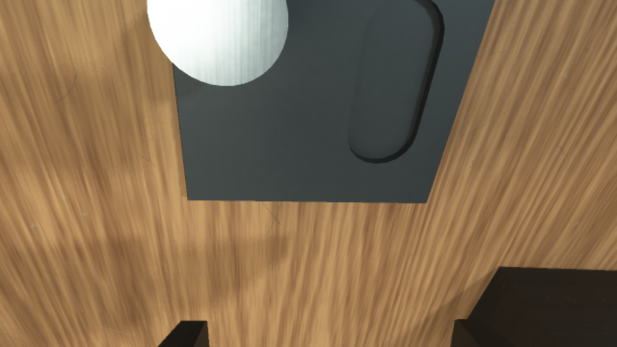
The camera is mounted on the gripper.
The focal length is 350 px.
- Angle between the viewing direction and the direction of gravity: 33°
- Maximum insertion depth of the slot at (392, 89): 0.4 centimetres
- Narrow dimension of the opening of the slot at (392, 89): 3.1 centimetres
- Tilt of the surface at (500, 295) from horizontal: 90°
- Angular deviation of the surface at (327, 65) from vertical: 90°
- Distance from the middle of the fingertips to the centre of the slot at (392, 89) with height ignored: 5.5 centimetres
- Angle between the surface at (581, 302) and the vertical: 0°
